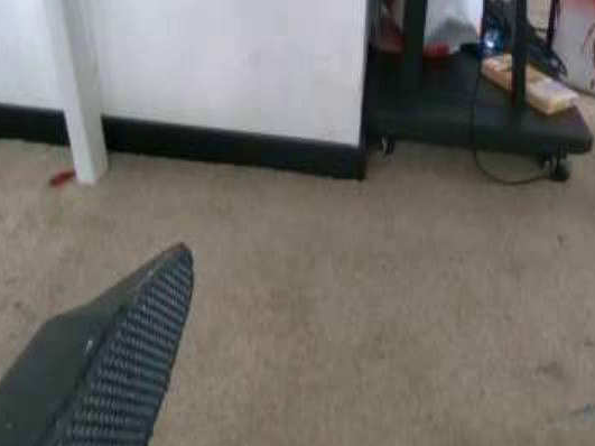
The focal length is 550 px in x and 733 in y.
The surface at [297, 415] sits 589 mm from the camera.
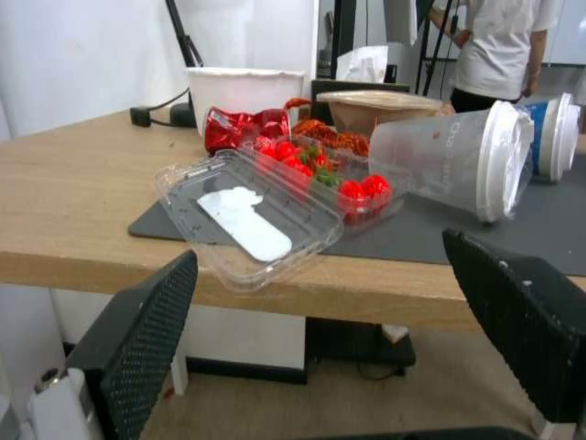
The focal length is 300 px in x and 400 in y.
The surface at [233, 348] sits 1033 mm from the camera.
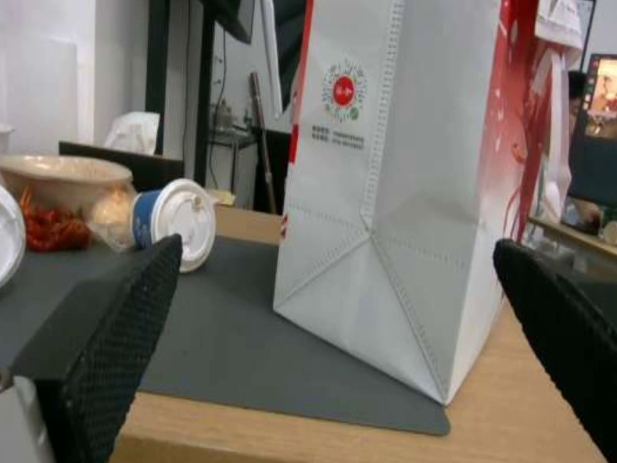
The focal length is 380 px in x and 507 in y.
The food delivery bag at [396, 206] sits 324 mm from the camera.
